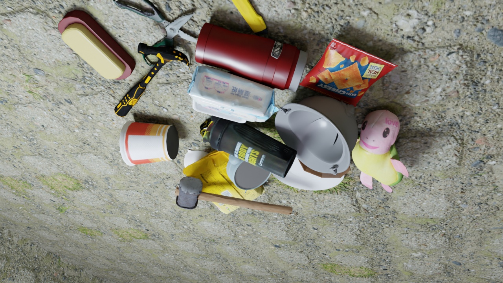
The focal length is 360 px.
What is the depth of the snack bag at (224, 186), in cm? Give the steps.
Edge pixels: (206, 154), (252, 200)
True size across the line of sight: about 18.8 cm
Apparent size = sqrt((252 - 206)^2 + (200 - 154)^2) = 65 px
Depth = focal length * true size / apparent size = 360 * 18.8 / 65 = 104.1 cm
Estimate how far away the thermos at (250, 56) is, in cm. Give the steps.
Edge pixels: (196, 41), (302, 73)
True size across the line of sight: about 21.2 cm
Apparent size = sqrt((302 - 196)^2 + (73 - 41)^2) = 111 px
Depth = focal length * true size / apparent size = 360 * 21.2 / 111 = 68.8 cm
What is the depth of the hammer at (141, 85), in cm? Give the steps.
Edge pixels: (114, 111), (186, 55)
True size across the line of sight: about 21.2 cm
Apparent size = sqrt((186 - 114)^2 + (111 - 55)^2) = 91 px
Depth = focal length * true size / apparent size = 360 * 21.2 / 91 = 83.9 cm
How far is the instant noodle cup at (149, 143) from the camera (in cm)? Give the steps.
Edge pixels: (119, 143), (178, 143)
True size across the line of sight: about 16.2 cm
Apparent size = 178 - 119 = 59 px
Depth = focal length * true size / apparent size = 360 * 16.2 / 59 = 98.8 cm
